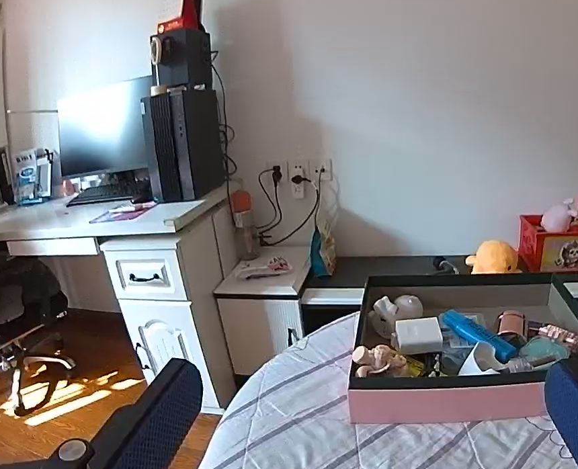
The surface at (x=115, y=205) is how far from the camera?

roughly 1.5 m

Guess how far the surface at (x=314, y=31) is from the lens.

roughly 1.4 m

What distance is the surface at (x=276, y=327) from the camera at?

roughly 1.4 m

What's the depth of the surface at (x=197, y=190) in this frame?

roughly 1.4 m

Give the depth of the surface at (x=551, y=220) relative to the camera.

roughly 1.2 m

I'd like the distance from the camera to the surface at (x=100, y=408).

roughly 1.4 m

